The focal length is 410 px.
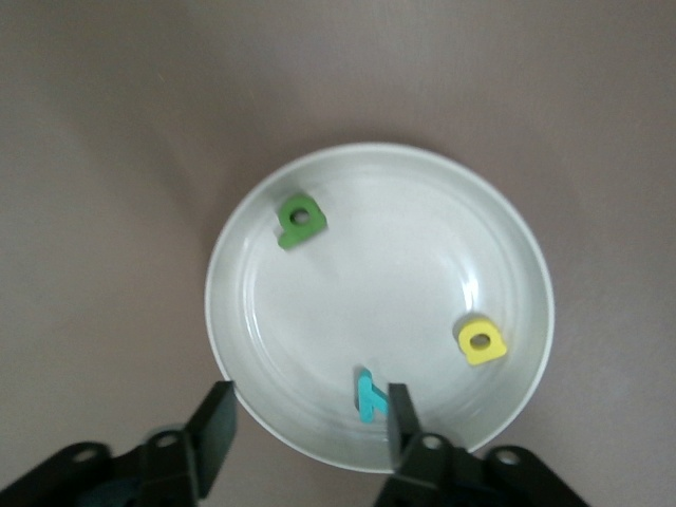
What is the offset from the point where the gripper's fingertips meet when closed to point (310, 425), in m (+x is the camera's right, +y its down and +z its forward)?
(-0.009, 0.052, 0.103)

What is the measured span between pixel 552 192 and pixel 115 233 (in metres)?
0.274

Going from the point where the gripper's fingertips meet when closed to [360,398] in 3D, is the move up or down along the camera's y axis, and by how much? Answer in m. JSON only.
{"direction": "down", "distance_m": 0.033}

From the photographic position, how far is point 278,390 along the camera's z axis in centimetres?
26.8

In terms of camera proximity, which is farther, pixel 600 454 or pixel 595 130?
pixel 600 454

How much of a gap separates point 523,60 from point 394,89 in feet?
0.225

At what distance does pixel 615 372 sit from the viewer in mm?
243

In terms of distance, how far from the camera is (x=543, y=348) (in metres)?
0.221

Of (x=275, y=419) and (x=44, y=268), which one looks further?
(x=44, y=268)

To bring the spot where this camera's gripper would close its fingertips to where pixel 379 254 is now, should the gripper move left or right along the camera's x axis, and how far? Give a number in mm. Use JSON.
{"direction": "right", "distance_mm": 34}

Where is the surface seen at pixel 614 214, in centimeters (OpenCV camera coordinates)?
(15.1, -2.2, 22.4)

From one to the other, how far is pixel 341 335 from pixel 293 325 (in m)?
0.032

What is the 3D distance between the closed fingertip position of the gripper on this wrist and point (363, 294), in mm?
98

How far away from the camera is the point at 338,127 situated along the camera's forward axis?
23.6 cm

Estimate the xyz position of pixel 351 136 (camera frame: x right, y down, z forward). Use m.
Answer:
(0.006, -0.068, 0.236)

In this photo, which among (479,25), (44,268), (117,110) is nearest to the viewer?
(479,25)

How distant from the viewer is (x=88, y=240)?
0.278m

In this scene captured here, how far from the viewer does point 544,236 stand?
0.232 meters

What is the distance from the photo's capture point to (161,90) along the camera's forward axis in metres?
0.246

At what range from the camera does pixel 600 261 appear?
0.231 meters

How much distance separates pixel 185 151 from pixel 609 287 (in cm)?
26.6

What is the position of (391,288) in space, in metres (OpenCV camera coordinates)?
(0.031, 0.020, 0.248)

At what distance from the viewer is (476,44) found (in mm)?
215

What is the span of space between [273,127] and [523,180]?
0.147 metres

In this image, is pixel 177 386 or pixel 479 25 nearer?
pixel 479 25

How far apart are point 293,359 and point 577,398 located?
179 millimetres

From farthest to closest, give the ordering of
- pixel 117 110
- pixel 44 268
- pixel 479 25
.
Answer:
1. pixel 44 268
2. pixel 117 110
3. pixel 479 25
